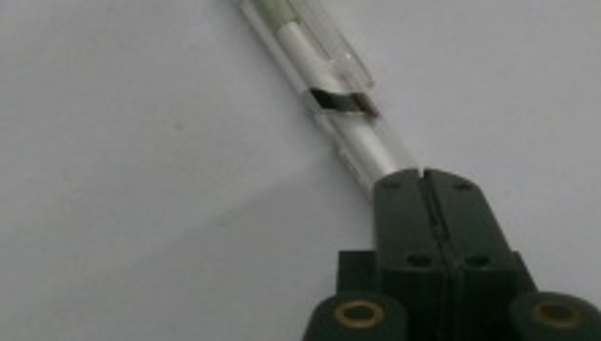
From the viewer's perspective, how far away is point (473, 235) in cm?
8.1

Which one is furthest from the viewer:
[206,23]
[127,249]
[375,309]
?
[206,23]

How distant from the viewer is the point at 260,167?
0.126 metres

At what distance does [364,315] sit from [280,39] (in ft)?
0.248

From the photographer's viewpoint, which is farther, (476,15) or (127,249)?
(476,15)

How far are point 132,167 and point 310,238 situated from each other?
3.9 centimetres

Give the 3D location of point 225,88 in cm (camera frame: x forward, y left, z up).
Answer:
(13.3, 1.6, 1.8)

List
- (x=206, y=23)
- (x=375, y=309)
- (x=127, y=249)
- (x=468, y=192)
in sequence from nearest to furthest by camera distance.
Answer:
(x=375, y=309), (x=468, y=192), (x=127, y=249), (x=206, y=23)

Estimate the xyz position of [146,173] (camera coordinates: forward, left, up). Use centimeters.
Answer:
(12.5, 3.1, -0.1)

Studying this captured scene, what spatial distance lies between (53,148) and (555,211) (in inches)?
4.17

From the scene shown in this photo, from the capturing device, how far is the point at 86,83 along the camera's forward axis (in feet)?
0.437

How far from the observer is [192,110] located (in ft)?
0.429

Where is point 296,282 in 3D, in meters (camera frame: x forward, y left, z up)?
(0.116, 0.001, -0.022)

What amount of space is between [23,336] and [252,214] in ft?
0.155

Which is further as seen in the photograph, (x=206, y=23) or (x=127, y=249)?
(x=206, y=23)

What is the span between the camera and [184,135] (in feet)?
0.422

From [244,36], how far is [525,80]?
66mm

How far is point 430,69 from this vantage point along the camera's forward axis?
135 millimetres

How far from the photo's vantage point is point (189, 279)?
0.383 ft

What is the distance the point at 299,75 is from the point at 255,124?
1.4cm

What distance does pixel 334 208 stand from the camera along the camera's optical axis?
122mm

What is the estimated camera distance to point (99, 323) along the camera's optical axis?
4.47 inches
